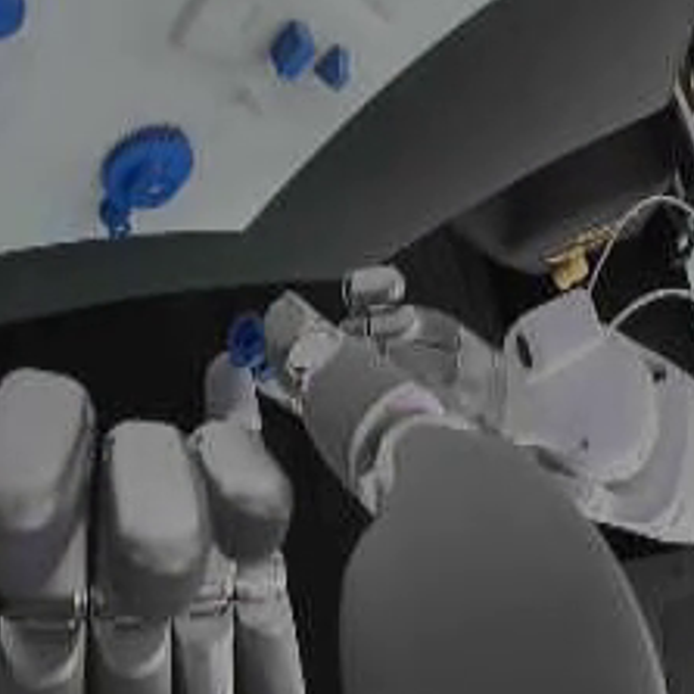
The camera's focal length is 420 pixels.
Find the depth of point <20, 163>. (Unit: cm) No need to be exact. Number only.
19
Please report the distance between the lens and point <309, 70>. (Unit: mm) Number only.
259
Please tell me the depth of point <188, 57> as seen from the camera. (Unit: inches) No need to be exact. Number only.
8
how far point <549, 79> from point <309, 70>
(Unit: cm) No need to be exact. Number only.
26
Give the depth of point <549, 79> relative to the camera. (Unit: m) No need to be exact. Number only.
0.38
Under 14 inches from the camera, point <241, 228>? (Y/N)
N.
